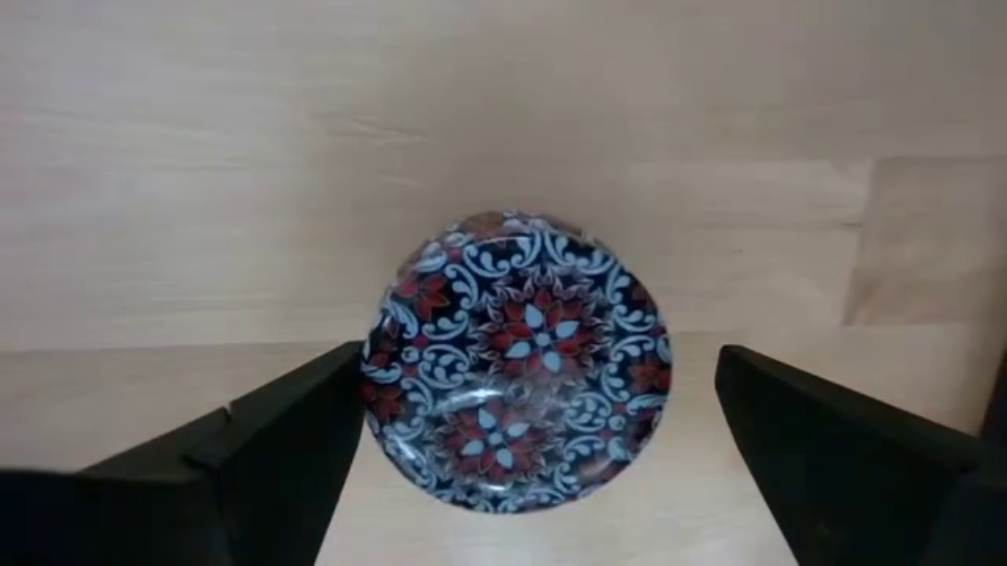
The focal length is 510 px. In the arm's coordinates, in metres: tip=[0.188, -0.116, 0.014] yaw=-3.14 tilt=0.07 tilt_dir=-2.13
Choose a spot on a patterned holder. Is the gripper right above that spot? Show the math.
Patterned holder: pixel (516, 359)
Going straight down, the gripper lands at: (550, 369)
Error right in the image: about -0.008 m
Error up in the image: about 0.008 m
Image right, in the arm's axes = (cos(yaw), sin(yaw)) = (cos(-3.14), sin(-3.14)) = (-1.000, -0.002)
Image up, in the arm's axes = (-sin(yaw), cos(yaw)) = (0.002, -1.000)
Move = error right * image right + error up * image up = -0.008 * (-1.000, -0.002) + 0.008 * (0.002, -1.000) = (0.008, -0.008) m
New position = tip + move = (0.188, -0.116) + (0.008, -0.008) = (0.196, -0.124) m
Distance to move = sqrt(0.008^2 + (-0.008)^2) = 0.011 m
Lined up (within 0.02 m)? 0.011 < 0.02, so yes
